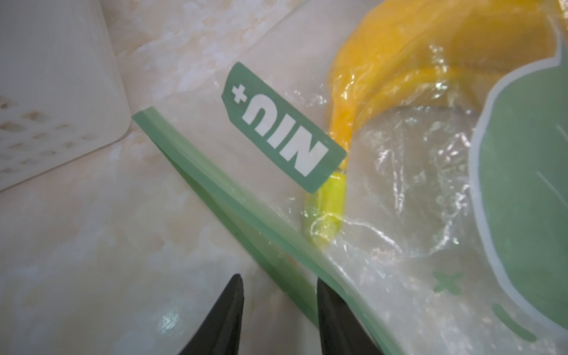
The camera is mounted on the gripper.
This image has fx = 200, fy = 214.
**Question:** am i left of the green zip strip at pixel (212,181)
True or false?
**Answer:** false

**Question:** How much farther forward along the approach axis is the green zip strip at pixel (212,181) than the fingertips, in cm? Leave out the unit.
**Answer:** 4.7

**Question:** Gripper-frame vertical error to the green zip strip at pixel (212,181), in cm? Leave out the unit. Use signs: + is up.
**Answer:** 2.7

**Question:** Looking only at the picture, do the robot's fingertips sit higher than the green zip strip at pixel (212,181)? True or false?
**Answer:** false

